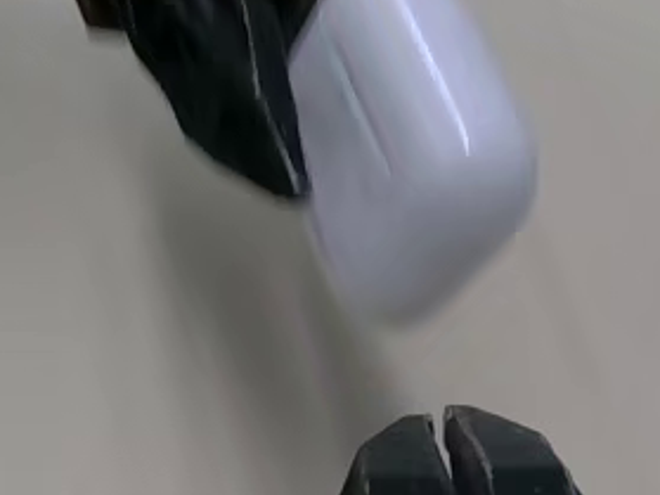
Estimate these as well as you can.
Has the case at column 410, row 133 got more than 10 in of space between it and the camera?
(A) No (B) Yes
A
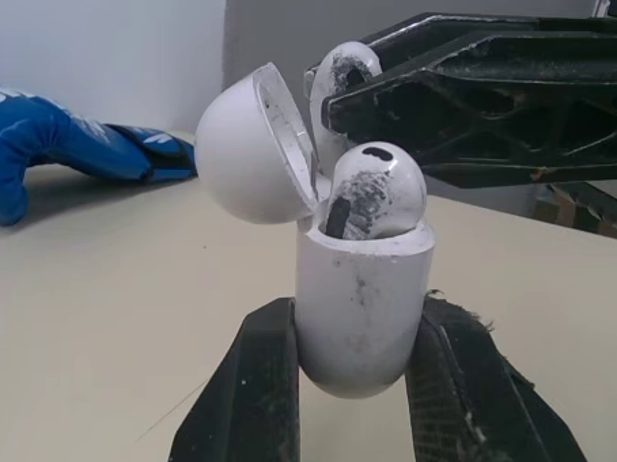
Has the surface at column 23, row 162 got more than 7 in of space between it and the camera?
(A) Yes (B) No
A
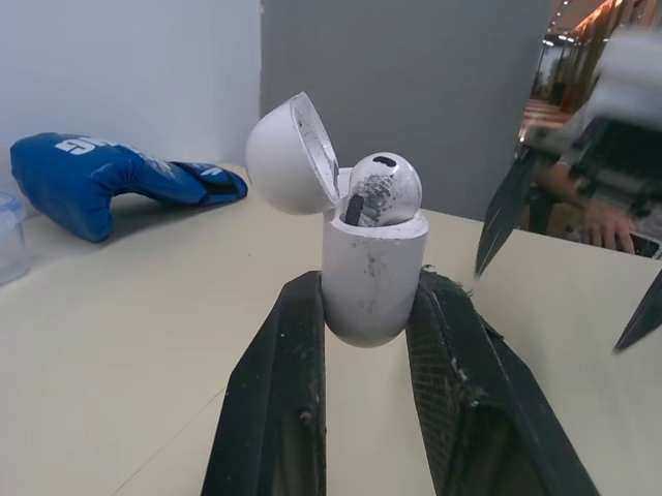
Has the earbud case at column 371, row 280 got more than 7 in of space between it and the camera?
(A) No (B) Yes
A
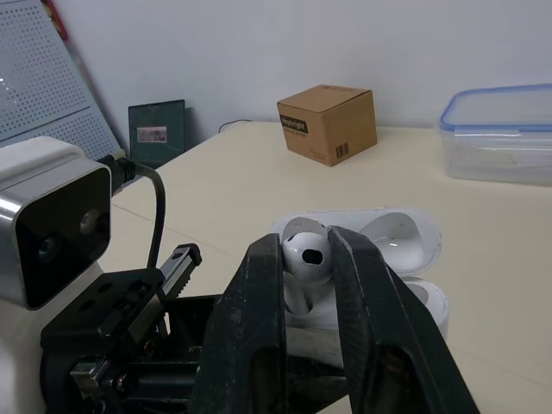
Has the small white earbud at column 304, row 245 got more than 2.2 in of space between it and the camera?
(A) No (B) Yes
B
